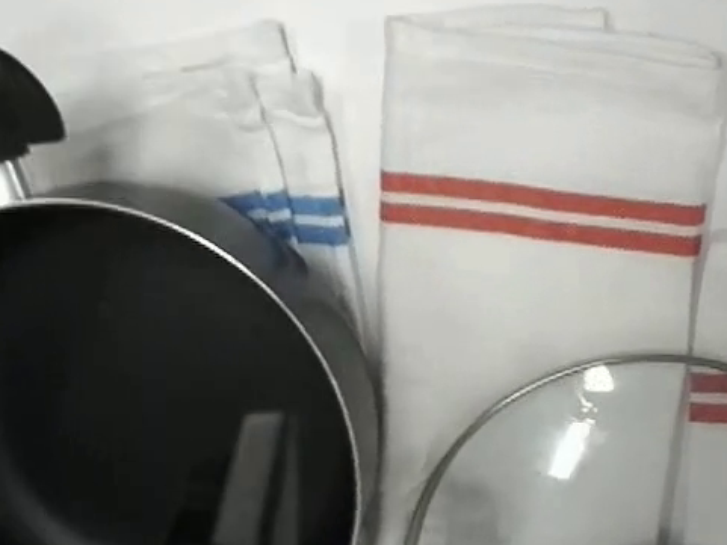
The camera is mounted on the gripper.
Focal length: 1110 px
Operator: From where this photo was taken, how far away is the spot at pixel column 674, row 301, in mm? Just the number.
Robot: 526
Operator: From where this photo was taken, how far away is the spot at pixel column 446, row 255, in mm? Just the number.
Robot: 539
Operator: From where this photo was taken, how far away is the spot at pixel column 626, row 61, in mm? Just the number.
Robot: 507
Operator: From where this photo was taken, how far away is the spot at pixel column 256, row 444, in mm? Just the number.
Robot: 143
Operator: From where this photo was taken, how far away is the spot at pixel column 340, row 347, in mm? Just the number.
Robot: 496
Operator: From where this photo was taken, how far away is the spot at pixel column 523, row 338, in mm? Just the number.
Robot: 542
